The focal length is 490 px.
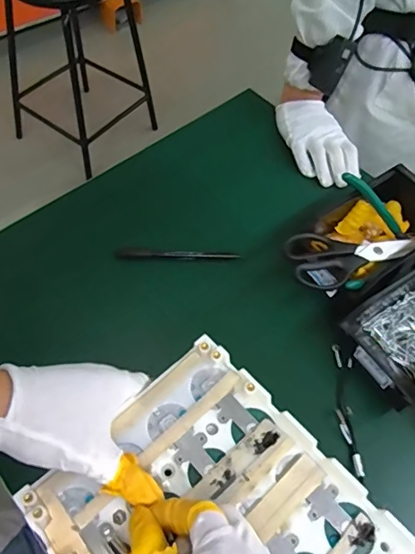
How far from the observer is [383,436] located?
1.765 ft

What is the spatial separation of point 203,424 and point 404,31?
2.292 feet

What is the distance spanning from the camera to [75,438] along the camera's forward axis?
0.308 m

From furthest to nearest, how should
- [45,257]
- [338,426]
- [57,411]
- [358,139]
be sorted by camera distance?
[358,139], [45,257], [338,426], [57,411]

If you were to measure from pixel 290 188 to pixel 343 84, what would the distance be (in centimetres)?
27.7

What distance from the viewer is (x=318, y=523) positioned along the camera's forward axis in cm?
33.8

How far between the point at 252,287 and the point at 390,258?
0.167 metres

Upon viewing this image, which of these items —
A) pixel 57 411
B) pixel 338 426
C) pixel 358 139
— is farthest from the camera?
pixel 358 139

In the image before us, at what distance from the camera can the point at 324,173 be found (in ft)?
2.325

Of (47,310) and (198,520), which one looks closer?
(198,520)

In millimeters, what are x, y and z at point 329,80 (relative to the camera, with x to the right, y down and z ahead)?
(170, -276, 686)

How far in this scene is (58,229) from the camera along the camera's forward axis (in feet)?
1.955

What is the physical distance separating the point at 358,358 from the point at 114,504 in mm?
308

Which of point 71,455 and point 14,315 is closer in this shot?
point 71,455

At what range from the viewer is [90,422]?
12.62 inches

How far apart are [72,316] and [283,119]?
0.431m

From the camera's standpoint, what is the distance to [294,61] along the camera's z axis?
0.710 metres

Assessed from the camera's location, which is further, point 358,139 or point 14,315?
point 358,139

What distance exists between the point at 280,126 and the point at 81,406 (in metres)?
0.557

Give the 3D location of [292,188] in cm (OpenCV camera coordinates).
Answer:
(12.0, -12.8, 70.7)

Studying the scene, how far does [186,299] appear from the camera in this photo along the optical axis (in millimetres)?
597

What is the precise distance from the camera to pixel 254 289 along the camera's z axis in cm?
61.2

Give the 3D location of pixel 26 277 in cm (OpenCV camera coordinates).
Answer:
(-21.7, 0.0, 57.4)
